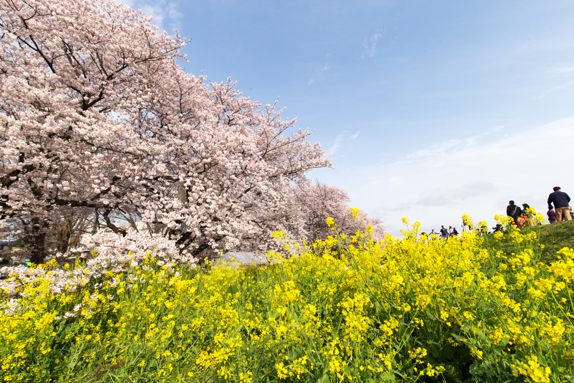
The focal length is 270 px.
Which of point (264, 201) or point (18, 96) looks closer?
point (18, 96)

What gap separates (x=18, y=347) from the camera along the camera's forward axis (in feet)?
12.6

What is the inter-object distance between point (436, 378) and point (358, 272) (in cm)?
152

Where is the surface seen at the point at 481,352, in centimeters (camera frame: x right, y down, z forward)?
(165, 137, 230)

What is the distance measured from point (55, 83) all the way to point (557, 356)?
15.7m

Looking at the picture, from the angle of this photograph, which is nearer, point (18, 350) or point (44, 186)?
point (18, 350)

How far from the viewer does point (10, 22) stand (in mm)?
9477

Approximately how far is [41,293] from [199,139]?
313 inches

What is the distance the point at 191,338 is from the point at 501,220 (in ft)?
21.4

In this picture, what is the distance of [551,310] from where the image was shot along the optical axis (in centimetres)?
355

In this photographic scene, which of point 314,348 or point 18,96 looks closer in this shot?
point 314,348

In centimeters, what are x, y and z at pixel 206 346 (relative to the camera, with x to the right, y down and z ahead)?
(-122, 236, 411)

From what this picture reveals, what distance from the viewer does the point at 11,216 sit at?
10.5 meters

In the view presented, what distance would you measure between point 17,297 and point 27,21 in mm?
9586

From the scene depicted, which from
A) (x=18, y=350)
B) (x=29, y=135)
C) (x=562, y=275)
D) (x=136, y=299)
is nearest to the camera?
(x=562, y=275)

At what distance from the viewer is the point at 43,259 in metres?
13.0

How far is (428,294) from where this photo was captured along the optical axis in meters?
3.20

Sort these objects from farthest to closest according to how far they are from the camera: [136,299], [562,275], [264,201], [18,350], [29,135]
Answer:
[264,201], [29,135], [136,299], [18,350], [562,275]

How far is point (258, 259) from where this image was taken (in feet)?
39.2

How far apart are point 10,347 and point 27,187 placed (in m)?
9.13

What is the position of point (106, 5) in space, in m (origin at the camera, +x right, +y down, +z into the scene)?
(-7.48, -7.70, 11.17)

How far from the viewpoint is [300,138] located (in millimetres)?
17406

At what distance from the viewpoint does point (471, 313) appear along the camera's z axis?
281 centimetres
